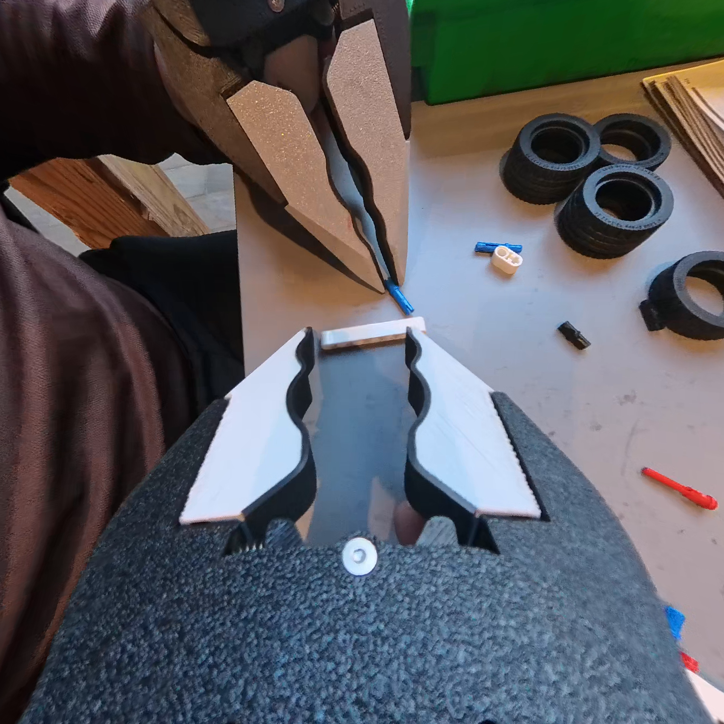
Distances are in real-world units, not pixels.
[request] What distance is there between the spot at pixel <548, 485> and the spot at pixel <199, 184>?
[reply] 55.3 inches
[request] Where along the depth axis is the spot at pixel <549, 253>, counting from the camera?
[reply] 6.7 inches
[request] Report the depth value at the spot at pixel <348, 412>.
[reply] 6.0 inches
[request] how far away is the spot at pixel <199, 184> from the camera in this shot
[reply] 43.9 inches
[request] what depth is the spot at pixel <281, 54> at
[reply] 5.0 inches
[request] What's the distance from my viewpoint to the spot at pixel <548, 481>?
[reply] 2.7 inches
